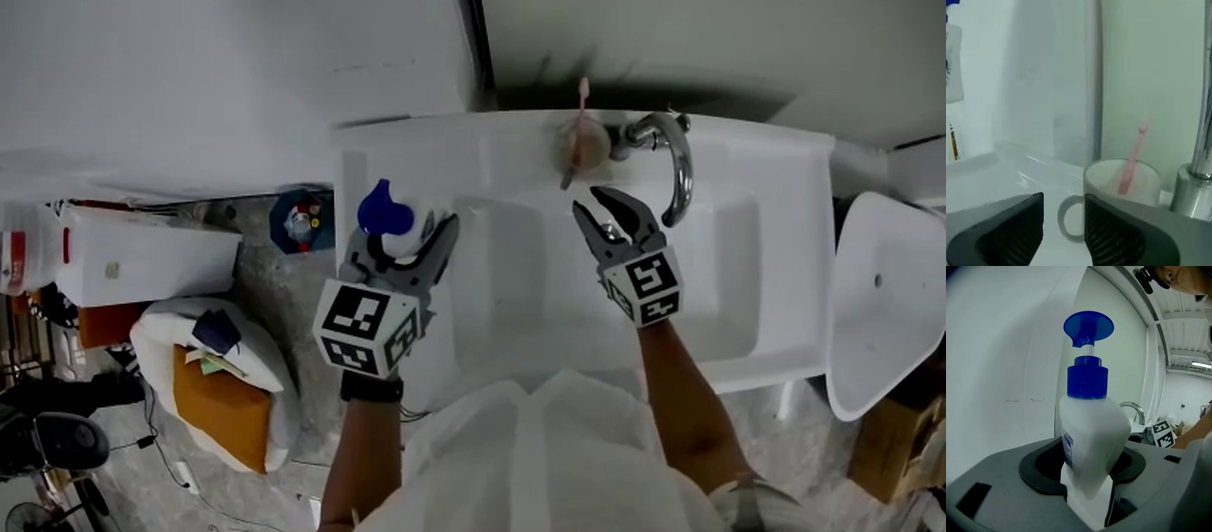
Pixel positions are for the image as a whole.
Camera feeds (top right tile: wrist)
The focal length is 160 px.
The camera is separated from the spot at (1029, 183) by 37.2cm.
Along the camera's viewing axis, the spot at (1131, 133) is 36.0cm out.
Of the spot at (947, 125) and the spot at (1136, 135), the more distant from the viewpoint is the spot at (947, 125).
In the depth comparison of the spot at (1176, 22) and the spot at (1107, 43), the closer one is the spot at (1176, 22).
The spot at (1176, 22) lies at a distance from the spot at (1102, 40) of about 17.3cm.
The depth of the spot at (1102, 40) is 35.8cm.
